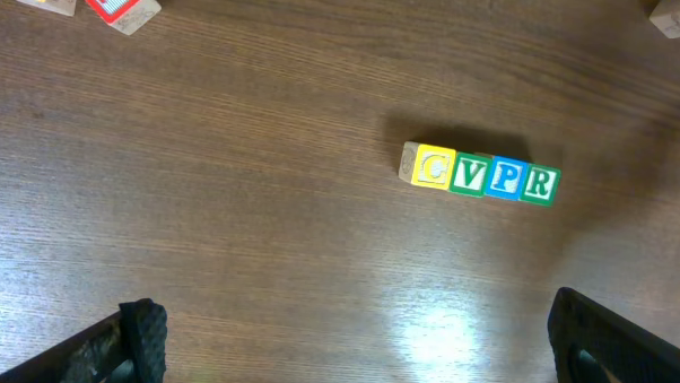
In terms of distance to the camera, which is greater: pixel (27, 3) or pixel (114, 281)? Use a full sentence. Between pixel (114, 281) and pixel (27, 3), the one that lies farther from the camera is pixel (114, 281).
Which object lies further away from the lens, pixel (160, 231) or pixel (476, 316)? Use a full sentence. Between pixel (160, 231) and pixel (476, 316), the greater distance from the camera belongs to pixel (476, 316).
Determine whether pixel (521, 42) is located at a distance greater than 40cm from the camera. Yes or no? no
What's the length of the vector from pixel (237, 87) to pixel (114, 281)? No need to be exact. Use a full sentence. Going straight from pixel (237, 87) to pixel (114, 281) covers 17cm.
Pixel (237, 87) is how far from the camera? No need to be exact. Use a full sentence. Along the camera's viewing axis, pixel (237, 87) is 26cm out.
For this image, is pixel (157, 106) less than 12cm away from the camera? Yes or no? no
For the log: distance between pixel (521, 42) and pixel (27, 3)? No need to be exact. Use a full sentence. The distance from pixel (521, 42) to pixel (27, 3) is 34cm.
